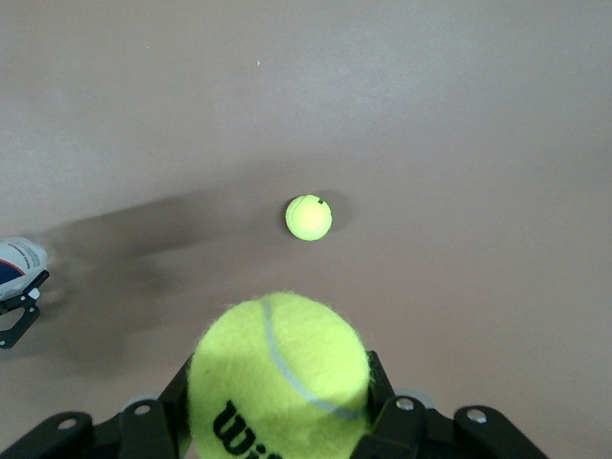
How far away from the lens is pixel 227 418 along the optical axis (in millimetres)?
107

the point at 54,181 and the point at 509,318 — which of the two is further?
the point at 509,318

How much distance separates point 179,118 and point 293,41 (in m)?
0.196

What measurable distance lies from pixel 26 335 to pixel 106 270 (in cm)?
19.3

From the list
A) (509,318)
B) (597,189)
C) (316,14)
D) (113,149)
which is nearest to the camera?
(316,14)

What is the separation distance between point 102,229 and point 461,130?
1.885ft

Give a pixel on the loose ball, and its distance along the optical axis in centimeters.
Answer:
(310,216), 52.5 centimeters

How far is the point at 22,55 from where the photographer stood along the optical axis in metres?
0.510

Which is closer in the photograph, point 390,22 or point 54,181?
point 390,22

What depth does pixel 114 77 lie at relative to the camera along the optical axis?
1.709 feet

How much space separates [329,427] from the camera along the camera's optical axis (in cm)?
10.7

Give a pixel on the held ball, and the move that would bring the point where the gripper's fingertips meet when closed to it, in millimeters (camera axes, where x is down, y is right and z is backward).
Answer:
[278, 379], offset (-16, 2, 56)

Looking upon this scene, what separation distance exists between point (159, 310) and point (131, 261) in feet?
0.309

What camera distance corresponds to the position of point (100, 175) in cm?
55.7

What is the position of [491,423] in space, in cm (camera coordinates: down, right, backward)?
(5.2, 4.9, -9.9)

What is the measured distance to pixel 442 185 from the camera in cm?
57.7

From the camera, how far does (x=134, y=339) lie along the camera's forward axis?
0.634 metres

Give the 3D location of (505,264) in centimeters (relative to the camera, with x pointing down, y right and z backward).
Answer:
(5.6, 33.0, -61.6)

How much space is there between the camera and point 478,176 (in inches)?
22.62
